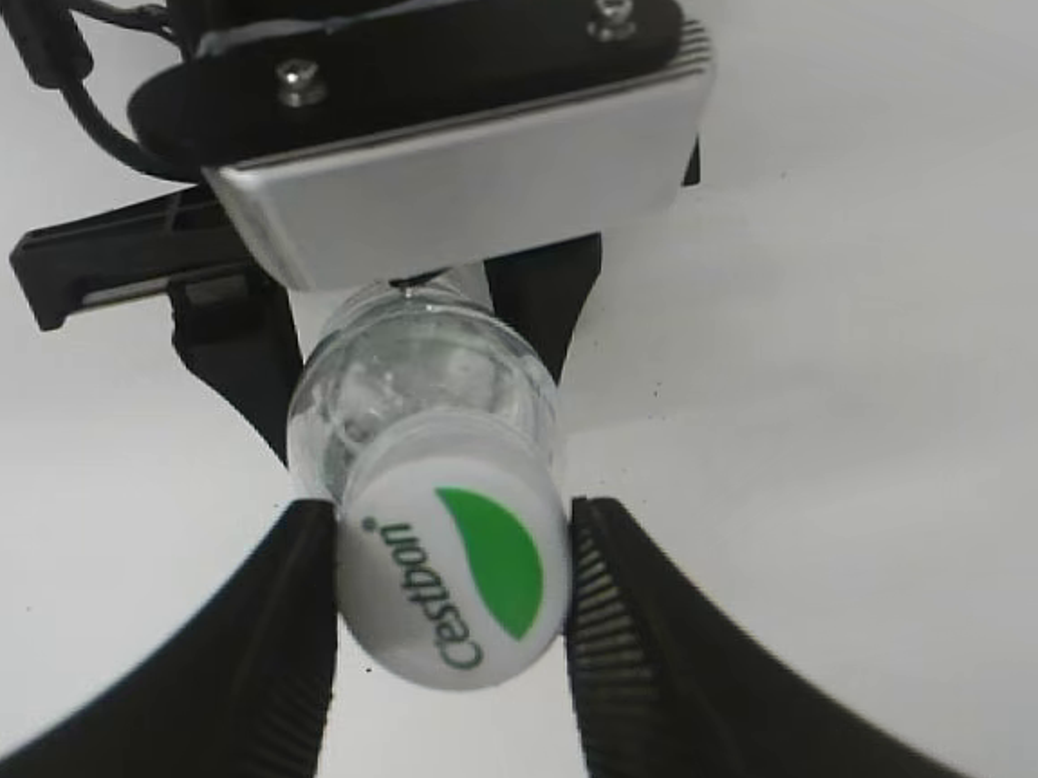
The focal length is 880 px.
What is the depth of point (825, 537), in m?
0.304
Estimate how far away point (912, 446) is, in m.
0.300
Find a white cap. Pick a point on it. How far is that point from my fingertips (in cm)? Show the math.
Where the fingertips would meet: at (456, 564), depth ≈ 12.1 cm
White cap: at (454, 574), depth ≈ 10.9 cm
Ahead = object depth - fingertip depth = 10.9 - 12.1 = -1.2 cm
Right of the fingertips ≈ 0.0 cm
Down from the fingertips ≈ -0.1 cm
Straight-line distance = √(ahead² + right² + down²) = √((-1.2)² + 0.0² + (-0.1)²) = 1.2 cm
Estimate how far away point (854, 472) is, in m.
0.301
